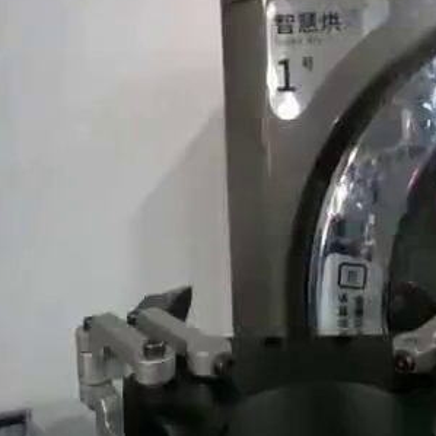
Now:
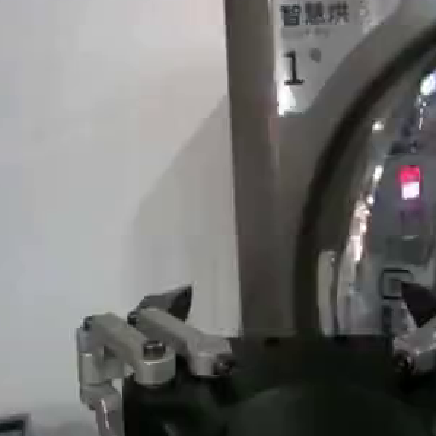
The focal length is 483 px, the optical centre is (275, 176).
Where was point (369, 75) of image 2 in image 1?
[360, 82]
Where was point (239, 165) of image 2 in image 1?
[234, 168]
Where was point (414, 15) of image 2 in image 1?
[406, 26]
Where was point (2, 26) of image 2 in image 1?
[9, 28]
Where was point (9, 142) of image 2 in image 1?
[14, 141]
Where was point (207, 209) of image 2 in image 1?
[208, 210]
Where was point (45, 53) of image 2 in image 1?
[51, 54]
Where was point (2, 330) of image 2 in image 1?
[5, 326]
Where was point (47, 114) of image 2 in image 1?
[52, 114]
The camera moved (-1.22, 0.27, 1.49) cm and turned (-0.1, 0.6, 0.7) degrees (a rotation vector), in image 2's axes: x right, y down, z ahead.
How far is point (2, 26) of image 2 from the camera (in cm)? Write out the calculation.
Same point in image 1: (9, 28)
Lens distortion: small
Without the rotation = (9, 28) rotated by (0.1, -0.6, -0.7) degrees = (0, 30)
Parallax in y = 30 - 26 = 4 px, too small to triangulate
Depth by eye: about 119.1 cm
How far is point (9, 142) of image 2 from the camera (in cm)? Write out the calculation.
Same point in image 1: (14, 141)
Lens distortion: small
Without the rotation = (14, 141) rotated by (0.1, -0.6, -0.7) degrees = (7, 143)
Parallax in x = 7 - 9 = -2 px, too small to triangulate
Depth by eye: about 116.6 cm
